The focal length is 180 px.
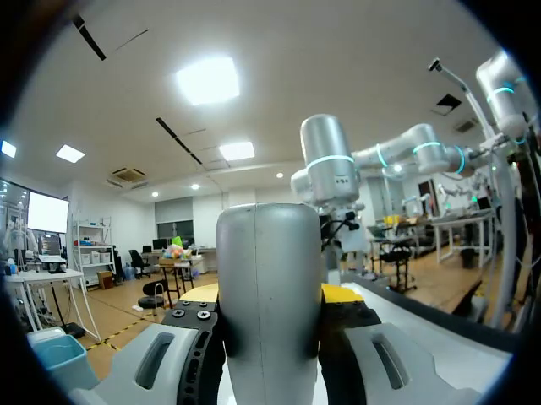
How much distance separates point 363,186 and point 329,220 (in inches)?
217.67

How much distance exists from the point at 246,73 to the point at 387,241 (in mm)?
2518

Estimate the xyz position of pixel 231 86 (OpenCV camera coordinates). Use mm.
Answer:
(-474, -1334, 1578)

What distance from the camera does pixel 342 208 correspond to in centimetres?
30.3

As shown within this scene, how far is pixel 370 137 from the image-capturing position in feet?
9.91

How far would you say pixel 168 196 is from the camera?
4.77 m

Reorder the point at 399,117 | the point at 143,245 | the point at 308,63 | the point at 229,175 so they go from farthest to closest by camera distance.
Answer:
the point at 143,245 → the point at 229,175 → the point at 399,117 → the point at 308,63

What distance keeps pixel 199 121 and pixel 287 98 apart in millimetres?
1252

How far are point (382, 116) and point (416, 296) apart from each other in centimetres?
274.7

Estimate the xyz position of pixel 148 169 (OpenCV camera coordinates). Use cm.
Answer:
(-271.4, -85.1, 308.6)

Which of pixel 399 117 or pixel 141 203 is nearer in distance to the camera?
pixel 399 117

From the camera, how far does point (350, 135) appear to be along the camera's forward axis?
2.99 m

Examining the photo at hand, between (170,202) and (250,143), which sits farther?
(170,202)

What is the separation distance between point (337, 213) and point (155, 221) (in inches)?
242.47

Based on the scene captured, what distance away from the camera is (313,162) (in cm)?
32.7

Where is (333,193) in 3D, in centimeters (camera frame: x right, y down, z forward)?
(10.1, -2.6, 29.8)

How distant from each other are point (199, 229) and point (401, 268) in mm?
5114

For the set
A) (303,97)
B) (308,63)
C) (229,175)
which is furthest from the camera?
(229,175)

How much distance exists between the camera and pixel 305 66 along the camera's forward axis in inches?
56.87

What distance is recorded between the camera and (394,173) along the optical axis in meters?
4.45

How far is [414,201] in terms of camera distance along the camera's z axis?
379.3cm

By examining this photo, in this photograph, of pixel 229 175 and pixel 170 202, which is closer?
pixel 229 175

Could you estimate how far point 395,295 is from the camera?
1.310ft
